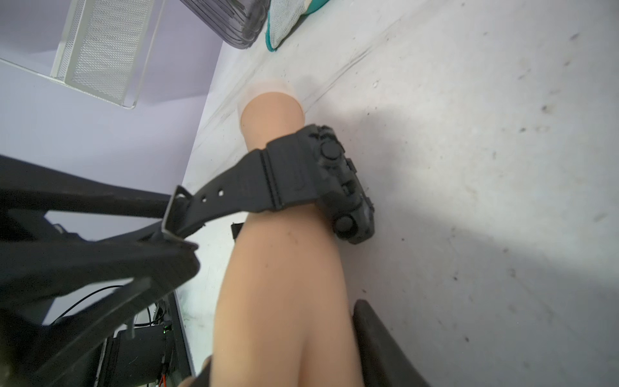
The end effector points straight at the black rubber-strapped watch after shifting zero inches left and two inches up.
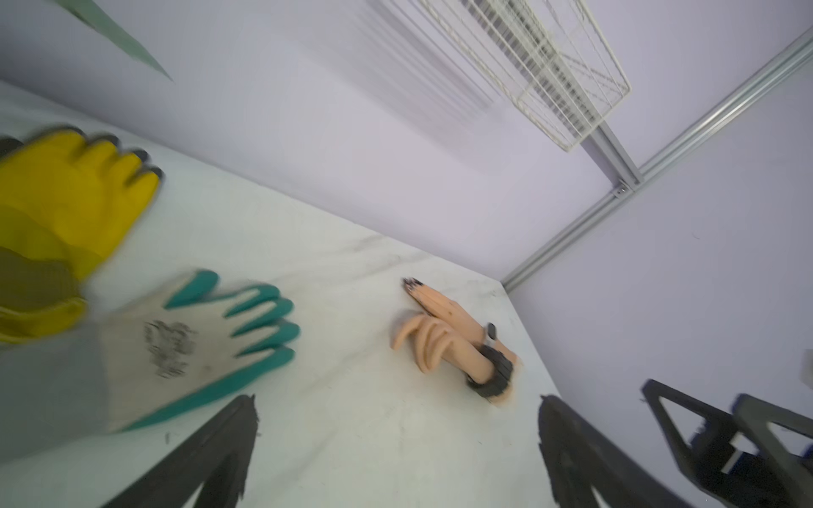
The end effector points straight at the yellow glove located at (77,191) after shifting twelve inches left and one inch up.
